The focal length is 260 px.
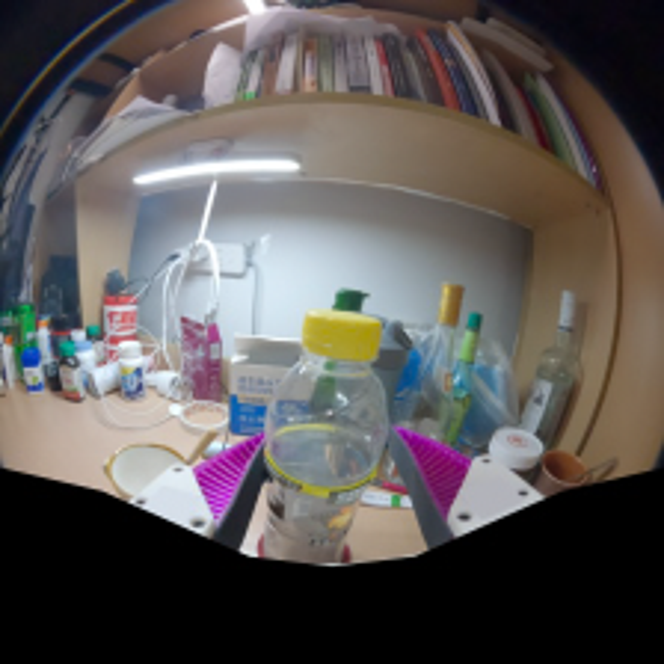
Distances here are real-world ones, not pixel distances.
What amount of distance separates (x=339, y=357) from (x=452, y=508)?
0.07 m

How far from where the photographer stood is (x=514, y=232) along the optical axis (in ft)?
1.79

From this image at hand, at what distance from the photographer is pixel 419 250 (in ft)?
1.91

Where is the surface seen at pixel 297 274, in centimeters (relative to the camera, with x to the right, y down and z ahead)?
(-8.6, -13.5, 60.8)

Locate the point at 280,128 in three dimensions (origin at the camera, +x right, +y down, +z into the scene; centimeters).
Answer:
(-6.9, -26.0, 25.2)

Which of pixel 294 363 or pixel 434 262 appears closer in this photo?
pixel 294 363

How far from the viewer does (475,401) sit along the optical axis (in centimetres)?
36.3

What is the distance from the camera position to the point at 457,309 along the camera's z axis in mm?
288

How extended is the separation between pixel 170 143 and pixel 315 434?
0.43 metres

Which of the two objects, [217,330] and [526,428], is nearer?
[526,428]

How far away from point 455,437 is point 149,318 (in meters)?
0.79

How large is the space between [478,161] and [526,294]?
0.44 metres

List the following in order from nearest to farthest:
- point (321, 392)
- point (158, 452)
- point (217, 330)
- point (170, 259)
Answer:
point (321, 392) < point (158, 452) < point (217, 330) < point (170, 259)

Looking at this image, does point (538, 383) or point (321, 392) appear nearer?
point (321, 392)

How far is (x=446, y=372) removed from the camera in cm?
30.7

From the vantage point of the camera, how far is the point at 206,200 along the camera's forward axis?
1.899 feet

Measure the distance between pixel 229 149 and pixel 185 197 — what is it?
41.6 centimetres

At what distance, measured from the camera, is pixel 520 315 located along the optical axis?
0.56 m

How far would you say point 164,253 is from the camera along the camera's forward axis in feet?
1.95

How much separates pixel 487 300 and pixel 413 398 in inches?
16.88

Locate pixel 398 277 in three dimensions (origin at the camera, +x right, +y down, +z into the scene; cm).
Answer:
(15.5, -12.7, 59.5)

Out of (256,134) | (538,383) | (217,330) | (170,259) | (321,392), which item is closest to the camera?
(321,392)

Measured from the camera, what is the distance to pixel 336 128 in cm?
24.9
